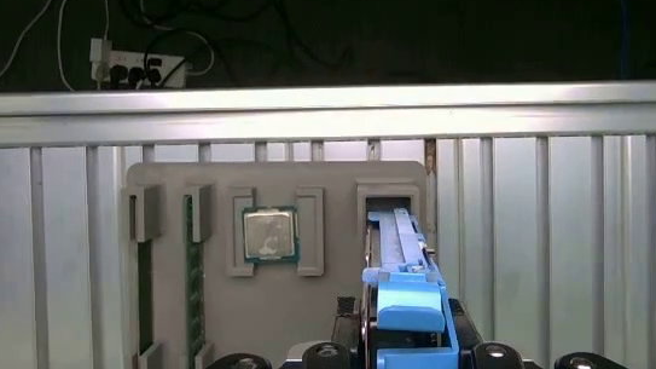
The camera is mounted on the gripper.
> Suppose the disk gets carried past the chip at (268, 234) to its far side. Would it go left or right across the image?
left
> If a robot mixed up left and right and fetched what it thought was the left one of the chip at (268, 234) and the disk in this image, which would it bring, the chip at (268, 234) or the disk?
the disk
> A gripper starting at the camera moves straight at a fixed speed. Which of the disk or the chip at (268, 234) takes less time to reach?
the disk
